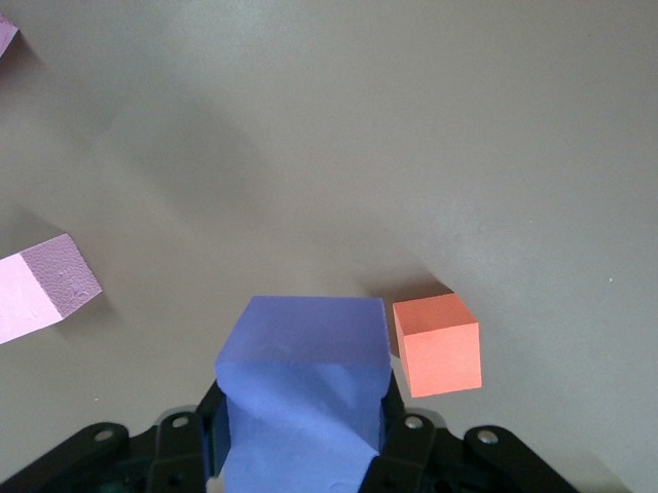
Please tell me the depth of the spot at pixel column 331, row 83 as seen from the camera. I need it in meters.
0.319 m
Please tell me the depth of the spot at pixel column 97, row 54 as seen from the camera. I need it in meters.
0.309 m
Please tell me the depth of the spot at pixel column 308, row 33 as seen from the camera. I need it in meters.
0.308 m
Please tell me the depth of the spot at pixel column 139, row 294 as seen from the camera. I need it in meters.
0.367 m
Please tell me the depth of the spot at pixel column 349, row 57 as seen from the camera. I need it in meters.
0.313 m
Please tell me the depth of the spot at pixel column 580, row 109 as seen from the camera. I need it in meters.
0.328 m
